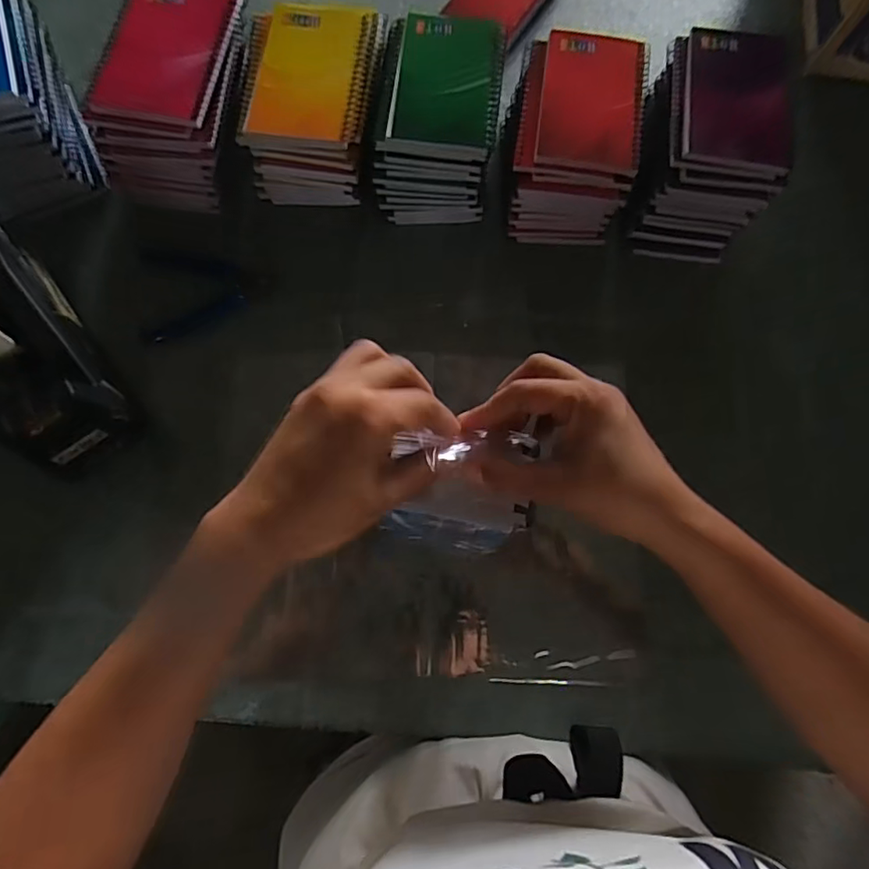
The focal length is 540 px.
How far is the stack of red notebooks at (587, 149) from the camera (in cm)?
46.9
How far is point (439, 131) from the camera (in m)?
0.427
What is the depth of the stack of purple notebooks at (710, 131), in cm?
45.9
